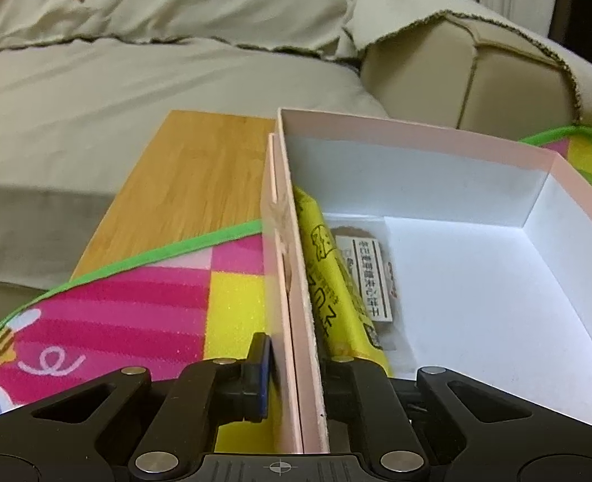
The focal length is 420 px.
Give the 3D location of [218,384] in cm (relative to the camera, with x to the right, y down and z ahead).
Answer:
(-1.8, 3.4, 9.3)

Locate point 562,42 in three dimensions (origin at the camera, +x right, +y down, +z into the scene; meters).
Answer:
(0.542, -0.396, 0.643)

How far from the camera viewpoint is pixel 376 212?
25.0cm

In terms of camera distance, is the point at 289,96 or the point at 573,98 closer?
the point at 573,98

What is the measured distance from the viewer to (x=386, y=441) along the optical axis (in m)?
0.07

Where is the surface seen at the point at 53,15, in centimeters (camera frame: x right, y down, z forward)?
(-58.9, -55.8, 78.8)

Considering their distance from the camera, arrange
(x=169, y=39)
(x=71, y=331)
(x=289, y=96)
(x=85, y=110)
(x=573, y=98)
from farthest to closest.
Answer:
(x=169, y=39), (x=289, y=96), (x=85, y=110), (x=573, y=98), (x=71, y=331)

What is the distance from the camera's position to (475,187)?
245 millimetres

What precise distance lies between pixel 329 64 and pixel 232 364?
0.85m

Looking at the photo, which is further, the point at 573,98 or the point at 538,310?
the point at 573,98

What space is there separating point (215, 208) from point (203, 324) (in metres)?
0.10

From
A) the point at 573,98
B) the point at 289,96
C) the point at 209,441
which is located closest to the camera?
the point at 209,441

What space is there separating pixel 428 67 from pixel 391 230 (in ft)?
1.11

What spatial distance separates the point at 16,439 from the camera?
55 millimetres

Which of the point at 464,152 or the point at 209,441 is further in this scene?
the point at 464,152

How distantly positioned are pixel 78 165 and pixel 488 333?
45.0cm

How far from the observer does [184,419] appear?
69 mm

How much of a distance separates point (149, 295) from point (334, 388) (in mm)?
120

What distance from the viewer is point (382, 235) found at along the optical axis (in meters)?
0.24

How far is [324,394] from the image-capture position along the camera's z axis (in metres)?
0.09

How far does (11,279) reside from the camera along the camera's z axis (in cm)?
49.6

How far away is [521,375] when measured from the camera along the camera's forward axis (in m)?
0.17

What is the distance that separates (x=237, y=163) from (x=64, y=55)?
2.182 ft
